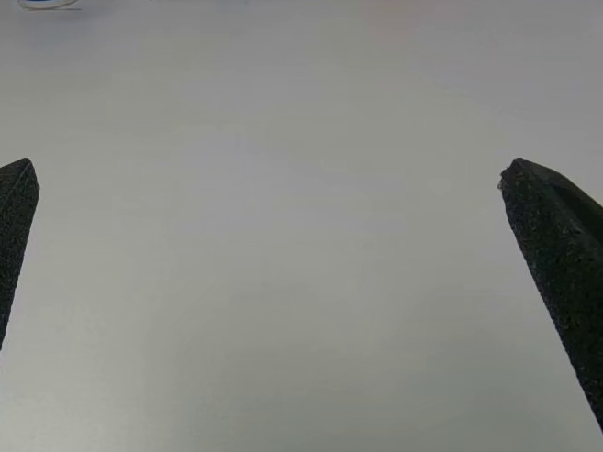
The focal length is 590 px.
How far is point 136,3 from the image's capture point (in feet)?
1.605

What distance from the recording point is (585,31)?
475 mm

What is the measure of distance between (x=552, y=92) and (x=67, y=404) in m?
0.350

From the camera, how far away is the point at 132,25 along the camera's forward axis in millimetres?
456

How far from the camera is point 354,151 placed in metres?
0.348

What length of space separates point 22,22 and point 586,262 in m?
0.484

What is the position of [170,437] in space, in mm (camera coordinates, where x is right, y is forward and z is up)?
(-49, 217, -78)

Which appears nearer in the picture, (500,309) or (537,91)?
(500,309)

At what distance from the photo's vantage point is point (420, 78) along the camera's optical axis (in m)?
0.411

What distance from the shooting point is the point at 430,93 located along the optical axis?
39.8cm

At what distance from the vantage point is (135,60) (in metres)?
0.414

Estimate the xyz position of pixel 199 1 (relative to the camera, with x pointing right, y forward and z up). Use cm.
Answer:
(-8.8, 49.2, 19.3)

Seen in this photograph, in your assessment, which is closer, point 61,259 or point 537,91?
point 61,259

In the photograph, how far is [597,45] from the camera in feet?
1.501

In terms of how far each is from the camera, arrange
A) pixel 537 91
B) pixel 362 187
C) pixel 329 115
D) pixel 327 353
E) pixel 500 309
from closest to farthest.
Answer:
pixel 327 353 → pixel 500 309 → pixel 362 187 → pixel 329 115 → pixel 537 91

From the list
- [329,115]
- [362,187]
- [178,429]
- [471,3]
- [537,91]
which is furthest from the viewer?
[471,3]

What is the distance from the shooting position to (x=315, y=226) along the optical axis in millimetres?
302

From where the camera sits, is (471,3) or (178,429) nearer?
(178,429)

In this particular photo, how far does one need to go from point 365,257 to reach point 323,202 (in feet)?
0.139

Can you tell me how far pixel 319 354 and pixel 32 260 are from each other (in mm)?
143

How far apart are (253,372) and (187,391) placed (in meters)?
0.027

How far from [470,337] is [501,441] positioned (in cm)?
4.4

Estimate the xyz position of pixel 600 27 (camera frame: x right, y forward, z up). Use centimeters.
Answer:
(22.9, 48.1, 15.5)
